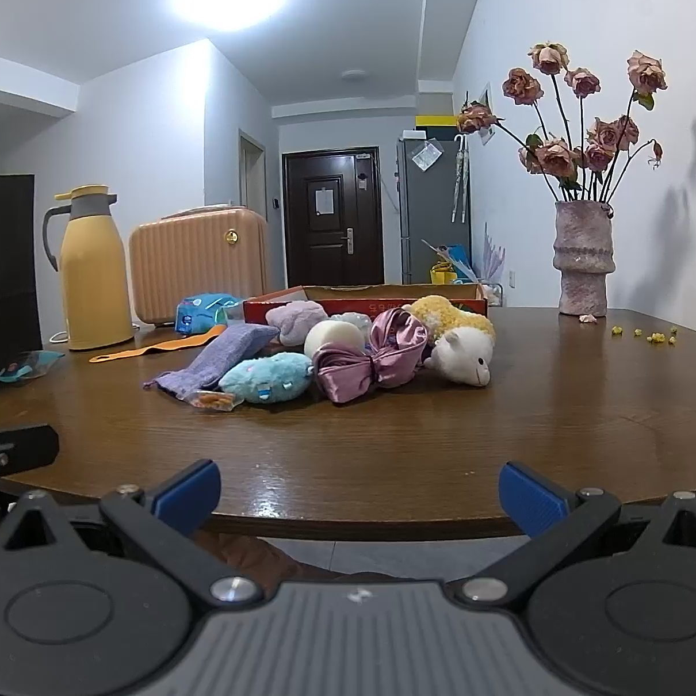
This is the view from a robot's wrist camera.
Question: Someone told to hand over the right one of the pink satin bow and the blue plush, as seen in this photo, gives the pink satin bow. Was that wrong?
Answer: no

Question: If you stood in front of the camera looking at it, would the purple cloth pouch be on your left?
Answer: no

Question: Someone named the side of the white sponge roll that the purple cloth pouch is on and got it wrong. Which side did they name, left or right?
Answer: right

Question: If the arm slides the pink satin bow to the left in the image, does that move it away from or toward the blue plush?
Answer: toward

